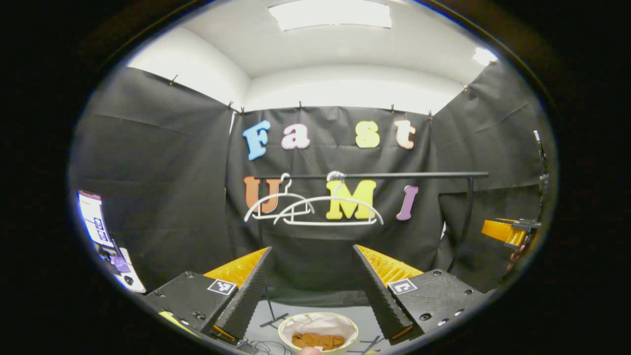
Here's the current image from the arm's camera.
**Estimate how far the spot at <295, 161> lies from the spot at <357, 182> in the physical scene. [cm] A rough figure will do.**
43 centimeters

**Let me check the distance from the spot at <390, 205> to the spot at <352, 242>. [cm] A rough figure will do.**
35 centimeters

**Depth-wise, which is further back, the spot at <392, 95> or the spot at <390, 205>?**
the spot at <392, 95>

